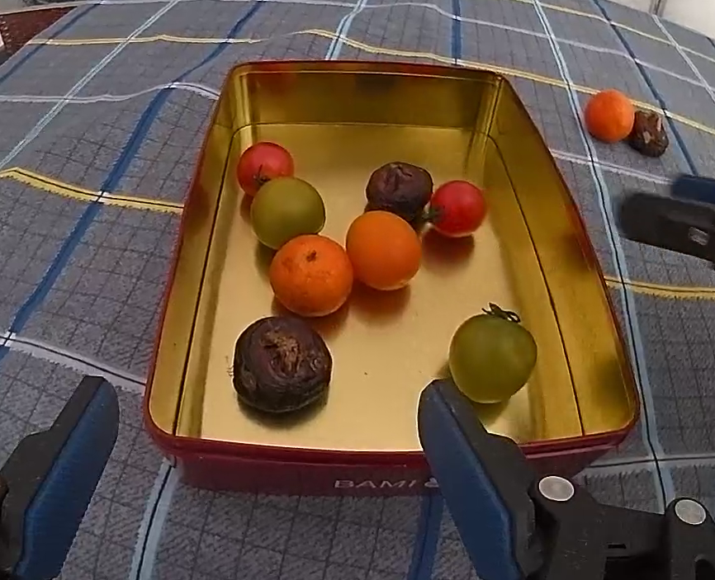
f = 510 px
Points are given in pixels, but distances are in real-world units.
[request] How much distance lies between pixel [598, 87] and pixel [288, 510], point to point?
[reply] 0.418 metres
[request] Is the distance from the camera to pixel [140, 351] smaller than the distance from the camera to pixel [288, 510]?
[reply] no
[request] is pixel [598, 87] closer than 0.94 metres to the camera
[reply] yes
